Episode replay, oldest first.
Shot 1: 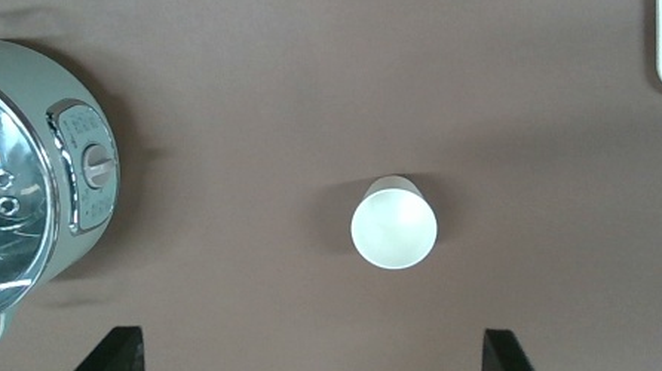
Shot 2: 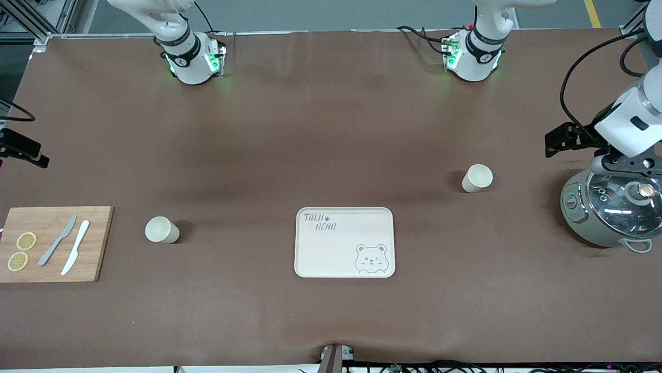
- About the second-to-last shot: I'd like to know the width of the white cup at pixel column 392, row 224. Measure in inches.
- The white cup at pixel column 392, row 224: about 3.1 in.
